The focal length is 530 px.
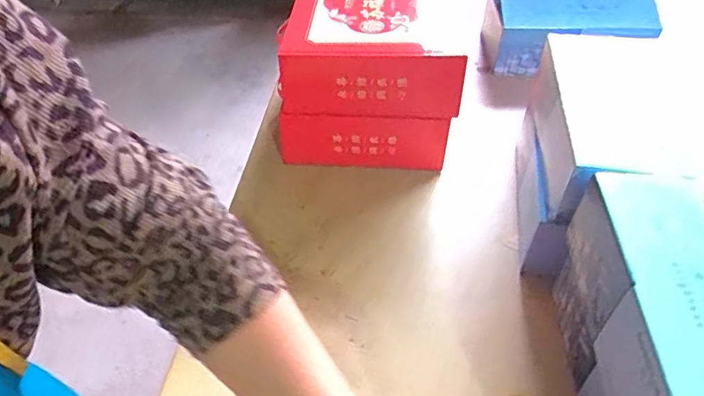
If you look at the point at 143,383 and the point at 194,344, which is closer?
the point at 194,344

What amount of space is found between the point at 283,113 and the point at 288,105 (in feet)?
0.068

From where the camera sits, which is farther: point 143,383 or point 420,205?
point 143,383

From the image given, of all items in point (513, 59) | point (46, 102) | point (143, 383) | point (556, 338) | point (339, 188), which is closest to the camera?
point (46, 102)

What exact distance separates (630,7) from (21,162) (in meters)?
1.125

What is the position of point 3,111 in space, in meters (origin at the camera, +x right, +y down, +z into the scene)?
(-0.142, -0.035, 0.205)

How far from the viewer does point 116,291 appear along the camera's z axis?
317 millimetres

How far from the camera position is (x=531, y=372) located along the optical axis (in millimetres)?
680

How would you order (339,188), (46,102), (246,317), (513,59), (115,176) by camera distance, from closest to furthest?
(46,102) < (115,176) < (246,317) < (339,188) < (513,59)

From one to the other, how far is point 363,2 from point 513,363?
0.598 m

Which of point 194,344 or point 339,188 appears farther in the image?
point 339,188

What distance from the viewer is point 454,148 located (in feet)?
3.338

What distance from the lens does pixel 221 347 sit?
34.5 centimetres

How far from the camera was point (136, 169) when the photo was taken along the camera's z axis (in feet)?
0.960

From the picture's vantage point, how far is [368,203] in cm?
88.0

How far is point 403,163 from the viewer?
921 mm

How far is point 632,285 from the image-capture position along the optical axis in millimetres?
518

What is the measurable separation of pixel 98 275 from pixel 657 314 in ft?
1.494

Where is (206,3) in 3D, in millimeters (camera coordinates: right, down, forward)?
(-759, -1014, 2691)

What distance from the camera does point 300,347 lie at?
364 millimetres

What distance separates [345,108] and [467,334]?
0.378 meters

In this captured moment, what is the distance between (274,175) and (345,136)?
17.4cm

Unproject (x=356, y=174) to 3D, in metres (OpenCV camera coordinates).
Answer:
(0.006, -0.041, 0.931)
